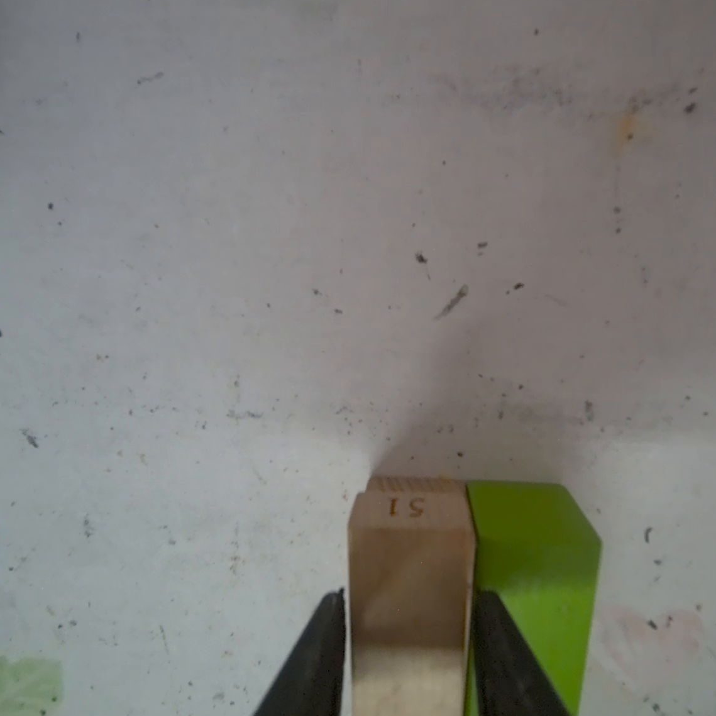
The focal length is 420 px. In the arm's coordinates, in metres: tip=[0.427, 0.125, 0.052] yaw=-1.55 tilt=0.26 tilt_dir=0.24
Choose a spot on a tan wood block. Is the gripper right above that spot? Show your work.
Tan wood block: pixel (410, 530)
Where the gripper would land: (404, 617)
Gap right in the picture ≈ 0.002 m
Gap up in the picture ≈ 0.025 m
Picture right, in the arm's axes = (cos(yaw), sin(yaw)) = (cos(-1.55), sin(-1.55)) = (0.021, -1.000)
Picture up, in the arm's axes = (-sin(yaw), cos(yaw)) = (1.000, 0.021)
Move = gap right * picture right + gap up * picture up = 0.002 * (0.021, -1.000) + 0.025 * (1.000, 0.021) = (0.025, -0.001) m
New position = tip + move = (0.427, 0.125) + (0.025, -0.001) = (0.452, 0.124) m
Distance to move = sqrt(0.025^2 + (-0.001)^2) = 0.025 m
Lined up (within 0.02 m)? 0.025 >= 0.02, so no
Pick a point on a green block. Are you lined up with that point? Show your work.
Green block: pixel (536, 537)
Where the gripper would land: (404, 617)
Gap right in the picture ≈ 0.031 m
Gap up in the picture ≈ 0.011 m
Picture right, in the arm's axes = (cos(yaw), sin(yaw)) = (cos(-1.55), sin(-1.55)) = (0.021, -1.000)
Picture up, in the arm's axes = (-sin(yaw), cos(yaw)) = (1.000, 0.021)
Move = gap right * picture right + gap up * picture up = 0.031 * (0.021, -1.000) + 0.011 * (1.000, 0.021) = (0.012, -0.031) m
New position = tip + move = (0.427, 0.125) + (0.012, -0.031) = (0.439, 0.094) m
Distance to move = sqrt(0.012^2 + (-0.031)^2) = 0.033 m
Lined up (within 0.02 m)? 0.033 >= 0.02, so no
